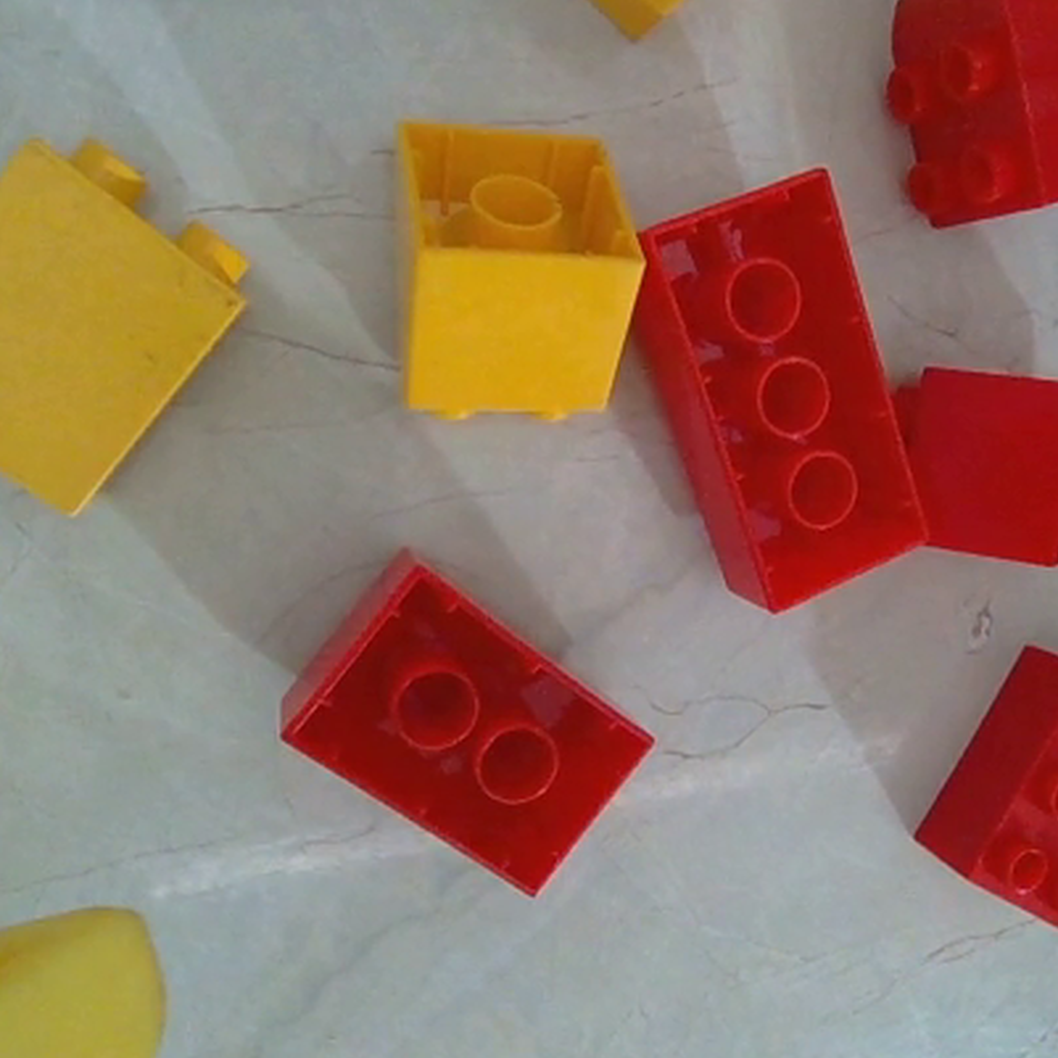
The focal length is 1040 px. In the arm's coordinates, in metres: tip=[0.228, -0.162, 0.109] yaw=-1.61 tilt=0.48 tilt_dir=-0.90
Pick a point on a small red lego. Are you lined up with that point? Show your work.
Small red lego: at (1051, 784)
Going straight down, the gripper lands at: (503, 736)
Offset right in the image ≈ 0.105 m
Offset up in the image ≈ -0.023 m
Image right, in the arm's axes = (cos(yaw), sin(yaw)) = (cos(-1.61), sin(-1.61)) = (-0.039, -0.999)
Image up, in the arm's axes = (-sin(yaw), cos(yaw)) = (0.999, -0.039)
Move = offset right × image right + offset up × image up = 0.105 × (-0.039, -0.999) + (-0.023) × (0.999, -0.039) = (-0.027, -0.104) m
Goal = tip + move = (0.228, -0.162) + (-0.027, -0.104) = (0.201, -0.266) m
Distance to move = √((-0.027)² + (-0.104)²) = 0.107 m
Lined up (within 0.02 m)? 0.107 ≥ 0.02, so no
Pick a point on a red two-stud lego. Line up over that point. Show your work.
Red two-stud lego: at (468, 718)
Going straight down, the gripper lands at: (503, 736)
Offset right in the image ≈ -0.005 m
Offset up in the image ≈ 0.004 m
Image right, in the arm's axes = (cos(yaw), sin(yaw)) = (cos(-1.61), sin(-1.61)) = (-0.039, -0.999)
Image up, in the arm's axes = (-sin(yaw), cos(yaw)) = (0.999, -0.039)
Move = offset right × image right + offset up × image up = -0.005 × (-0.039, -0.999) + 0.004 × (0.999, -0.039) = (0.004, 0.005) m
Goal = tip + move = (0.228, -0.162) + (0.004, 0.005) = (0.232, -0.157) m
Distance to move = √(0.004² + 0.005²) = 0.006 m
Lined up before moving (within 0.02 m)? 0.006 < 0.02, so yes
